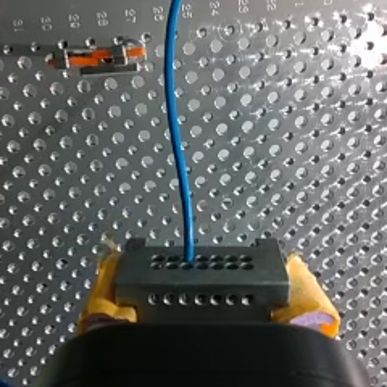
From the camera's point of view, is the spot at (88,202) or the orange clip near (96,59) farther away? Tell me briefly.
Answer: The spot at (88,202) is further away.
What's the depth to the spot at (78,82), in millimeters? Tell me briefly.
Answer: Estimated at 361 mm.
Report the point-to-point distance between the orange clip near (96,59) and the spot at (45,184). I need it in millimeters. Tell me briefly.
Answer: Looks like 199 mm.
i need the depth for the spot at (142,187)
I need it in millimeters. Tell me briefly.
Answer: The depth is 384 mm.
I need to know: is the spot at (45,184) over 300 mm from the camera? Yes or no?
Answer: yes
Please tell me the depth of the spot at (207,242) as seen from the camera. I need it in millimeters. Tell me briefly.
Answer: It's about 398 mm away.
